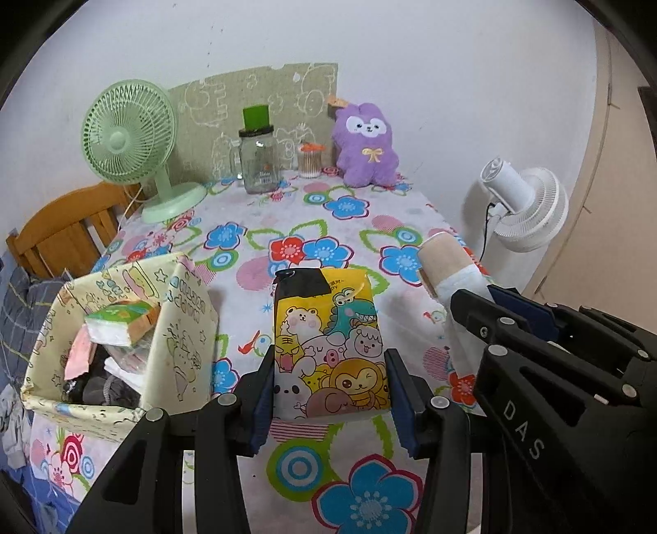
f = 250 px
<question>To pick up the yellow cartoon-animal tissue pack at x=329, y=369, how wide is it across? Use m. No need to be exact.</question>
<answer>I'd say 0.05 m.</answer>
